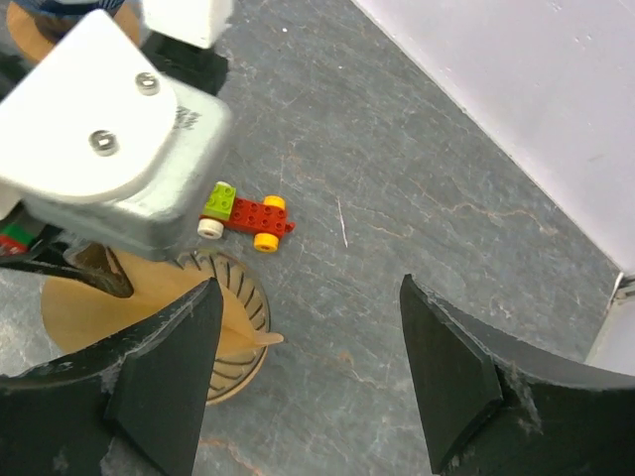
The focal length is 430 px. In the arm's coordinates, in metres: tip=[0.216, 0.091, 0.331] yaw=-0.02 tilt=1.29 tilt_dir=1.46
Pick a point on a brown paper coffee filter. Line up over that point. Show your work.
Brown paper coffee filter: at (87, 314)
Going straight down, the gripper lands at: (216, 371)
Gap right in the picture ≈ -0.091 m
Gap up in the picture ≈ 0.009 m
Picture right, in the arm's axes = (cos(yaw), sin(yaw)) = (cos(-0.02), sin(-0.02)) = (1.000, -0.020)
Picture up, in the arm's axes = (-sin(yaw), cos(yaw)) = (0.020, 1.000)
Move = gap right × picture right + gap up × picture up = -0.091 × (1.000, -0.020) + 0.009 × (0.020, 1.000) = (-0.091, 0.011) m
Goal = tip + move = (0.216, 0.091) + (-0.091, 0.011) = (0.125, 0.102) m
Length of the move = √((-0.091)² + 0.011²) = 0.092 m
Lined up to begin with (within 0.02 m)? 0.092 ≥ 0.02, so no
